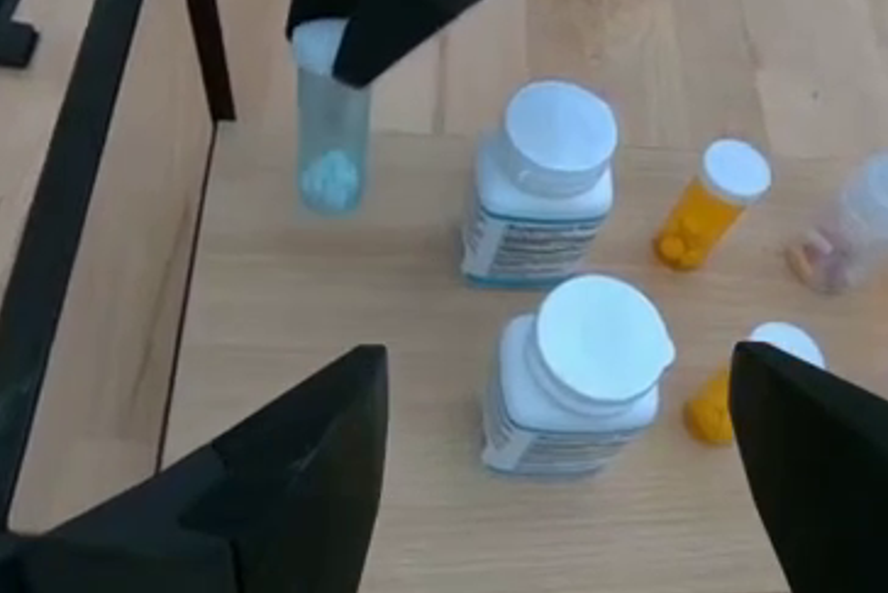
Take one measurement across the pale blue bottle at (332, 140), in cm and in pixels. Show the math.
True size ≈ 6.6 cm
Edge pixels: (329, 20), (335, 212)
Size in the image = √((335 - 329)² + (212 - 20)²) = 192 px
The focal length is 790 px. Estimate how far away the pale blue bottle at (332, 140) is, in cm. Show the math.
Distance from the camera = focal length · true size / size in the image = 790 · 6.6 / 192 = 27.2 cm
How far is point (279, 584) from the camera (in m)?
0.066
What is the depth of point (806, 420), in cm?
8.5
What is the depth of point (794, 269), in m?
0.350
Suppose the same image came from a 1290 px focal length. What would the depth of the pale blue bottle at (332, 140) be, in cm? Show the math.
Distance from the camera = focal length · true size / size in the image = 1290 · 6.6 / 192 = 44.3 cm
